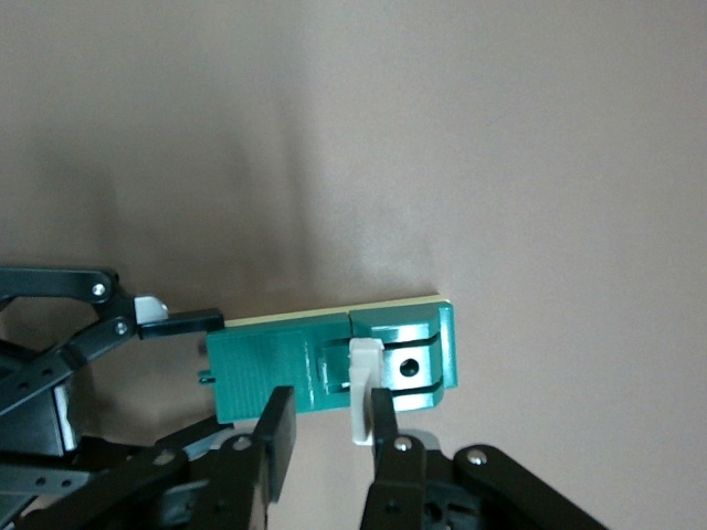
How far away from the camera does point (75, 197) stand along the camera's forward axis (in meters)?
0.213

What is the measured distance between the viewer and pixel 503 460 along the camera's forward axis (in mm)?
108

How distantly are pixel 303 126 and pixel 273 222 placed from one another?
52 millimetres

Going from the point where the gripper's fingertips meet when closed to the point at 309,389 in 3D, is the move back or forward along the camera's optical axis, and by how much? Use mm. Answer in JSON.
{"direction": "forward", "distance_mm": 40}

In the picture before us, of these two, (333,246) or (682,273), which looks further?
(682,273)

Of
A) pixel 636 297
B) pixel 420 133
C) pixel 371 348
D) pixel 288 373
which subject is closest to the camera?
pixel 371 348

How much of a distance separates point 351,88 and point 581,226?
0.493 feet

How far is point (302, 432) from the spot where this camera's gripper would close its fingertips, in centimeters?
8.3

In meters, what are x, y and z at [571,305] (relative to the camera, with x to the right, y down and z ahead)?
(0.125, 0.023, 0.247)

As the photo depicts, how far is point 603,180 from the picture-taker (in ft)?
0.794

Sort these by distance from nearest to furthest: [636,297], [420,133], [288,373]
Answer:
[288,373]
[420,133]
[636,297]

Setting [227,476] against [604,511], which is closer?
[227,476]

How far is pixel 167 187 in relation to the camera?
0.217 metres

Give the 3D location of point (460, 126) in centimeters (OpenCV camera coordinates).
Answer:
(5.6, -7.6, 23.0)

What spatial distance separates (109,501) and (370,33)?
22.4 centimetres

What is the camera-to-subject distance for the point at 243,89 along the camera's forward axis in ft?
0.711

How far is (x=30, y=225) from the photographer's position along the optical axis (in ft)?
0.695

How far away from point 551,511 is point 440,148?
18.2 cm

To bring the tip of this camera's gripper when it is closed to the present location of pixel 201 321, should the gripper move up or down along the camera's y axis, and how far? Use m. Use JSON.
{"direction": "up", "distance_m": 0.033}

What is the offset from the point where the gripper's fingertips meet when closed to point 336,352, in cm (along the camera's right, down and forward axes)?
(0.1, -1.9, 3.9)

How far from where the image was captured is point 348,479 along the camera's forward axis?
0.243 meters

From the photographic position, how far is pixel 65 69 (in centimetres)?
20.7

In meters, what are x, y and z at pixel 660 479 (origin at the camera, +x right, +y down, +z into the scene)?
(0.190, 0.133, 0.265)

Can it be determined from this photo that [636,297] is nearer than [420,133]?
No

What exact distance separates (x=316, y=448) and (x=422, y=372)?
8.9cm

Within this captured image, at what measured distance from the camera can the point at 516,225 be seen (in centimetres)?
23.9

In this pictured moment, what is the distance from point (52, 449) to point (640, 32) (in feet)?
1.179
